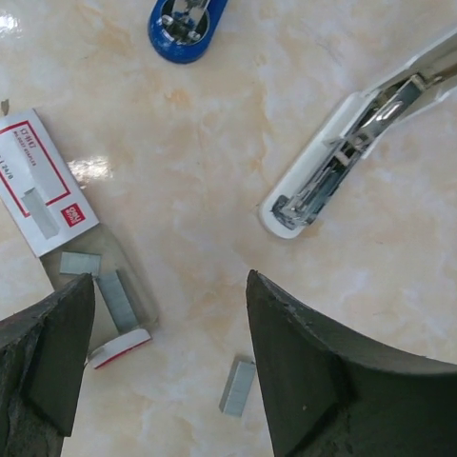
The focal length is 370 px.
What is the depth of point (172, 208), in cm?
22.1
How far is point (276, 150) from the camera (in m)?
0.232
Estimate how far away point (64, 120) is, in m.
0.207
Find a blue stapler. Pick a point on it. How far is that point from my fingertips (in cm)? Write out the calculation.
Where the fingertips would meet: pixel (171, 282), depth ≈ 14.9 cm
Blue stapler: pixel (182, 28), depth ≈ 20.6 cm
Ahead = object depth − fingertip depth = 20.6 − 14.9 = 5.7 cm
Right of the fingertips ≈ 0.5 cm
Down from the fingertips ≈ -13.3 cm
Total distance = √(ahead² + right² + down²) = √(5.7² + 0.5² + (-13.3)²) = 14.5 cm
